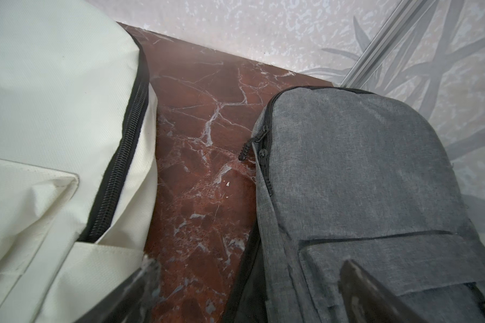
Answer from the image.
Which way is the black zipper seen at (114, 177) from the hand, and how far along each of the hand's axes in cm? Leave out the unit. Positive means right and down and forward.
=> (-9.8, -2.0, 4.9)
